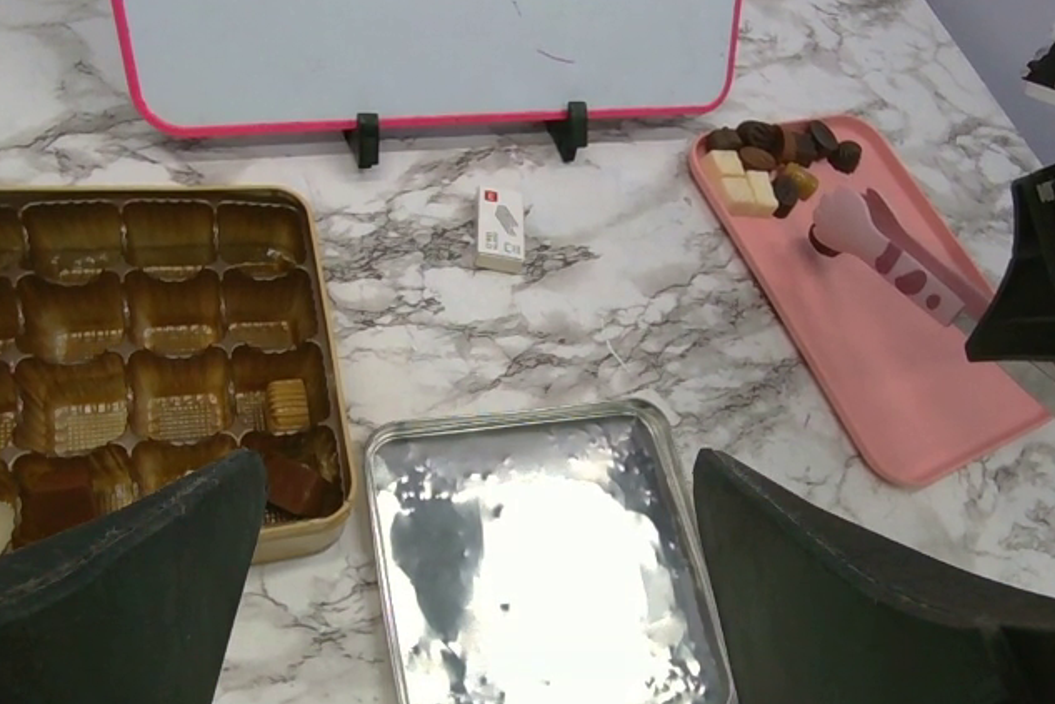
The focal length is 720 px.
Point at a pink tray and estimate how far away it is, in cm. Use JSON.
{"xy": [914, 402], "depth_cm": 52.2}
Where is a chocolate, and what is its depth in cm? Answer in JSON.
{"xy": [774, 147], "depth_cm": 57.7}
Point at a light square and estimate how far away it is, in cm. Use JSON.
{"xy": [285, 406], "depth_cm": 35.1}
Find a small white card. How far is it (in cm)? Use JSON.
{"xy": [502, 231], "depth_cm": 46.1}
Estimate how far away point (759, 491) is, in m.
0.12
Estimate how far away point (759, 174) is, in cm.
56.2
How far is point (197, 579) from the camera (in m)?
0.12
